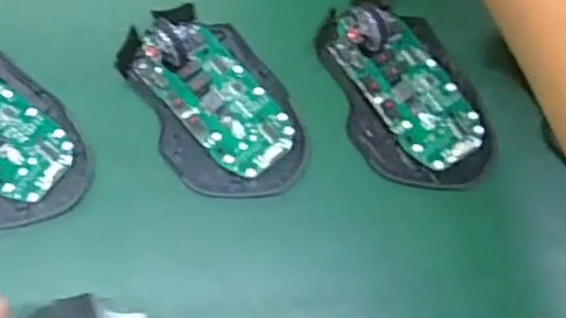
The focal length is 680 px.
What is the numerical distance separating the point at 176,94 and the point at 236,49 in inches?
1.80

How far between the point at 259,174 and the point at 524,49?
13.8cm

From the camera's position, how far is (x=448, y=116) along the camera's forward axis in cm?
37.3

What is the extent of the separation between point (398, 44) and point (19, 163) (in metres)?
0.215

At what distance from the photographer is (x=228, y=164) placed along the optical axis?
35.1 cm

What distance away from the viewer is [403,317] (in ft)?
1.239

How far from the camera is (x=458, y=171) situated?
0.368 metres

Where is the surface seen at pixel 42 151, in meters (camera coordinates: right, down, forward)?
(-0.124, -0.004, 0.339)

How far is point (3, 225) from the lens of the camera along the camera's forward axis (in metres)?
0.331

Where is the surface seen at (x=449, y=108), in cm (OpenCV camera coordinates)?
(8.8, -2.8, 37.4)

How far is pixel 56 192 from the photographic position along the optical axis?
0.337 metres

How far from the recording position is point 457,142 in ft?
1.212

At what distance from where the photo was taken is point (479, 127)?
0.371m

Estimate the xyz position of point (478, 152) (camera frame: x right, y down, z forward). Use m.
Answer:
(0.101, -0.005, 0.369)

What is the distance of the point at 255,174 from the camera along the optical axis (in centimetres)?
35.1
